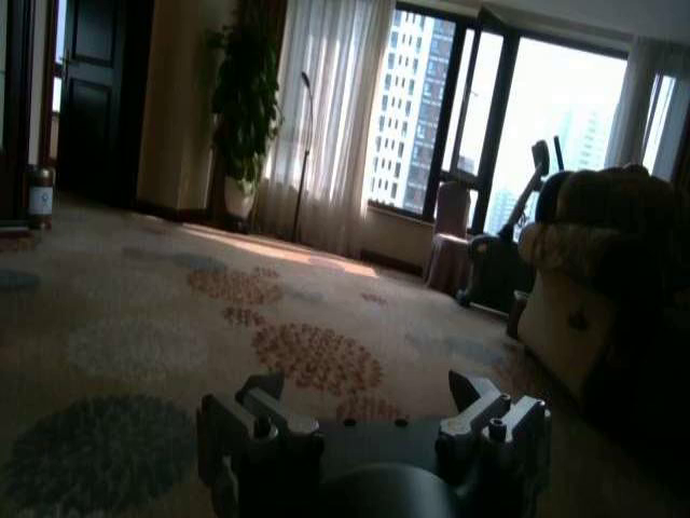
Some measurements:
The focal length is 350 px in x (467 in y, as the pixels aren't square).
Find the depth of the spot at pixel (417, 181).
Approx. 4.19 m.
Depth difference? the spot at pixel (451, 186) vs. the spot at pixel (610, 335).
Approx. 2.41 m.
Give me the depth of the spot at pixel (4, 152).
Approx. 1.83 m.
Give an estimate of the distance between the spot at pixel (425, 151) and the spot at pixel (4, 152).
Approx. 3.62 m.
From this vantage point, how far off is the spot at pixel (618, 464)?
Approx. 1.28 m.
What's the distance to the spot at pixel (425, 151) from the camera position?
Approx. 4.16 m.
Camera-to-spot at pixel (477, 30) range?
Approx. 3.69 m.
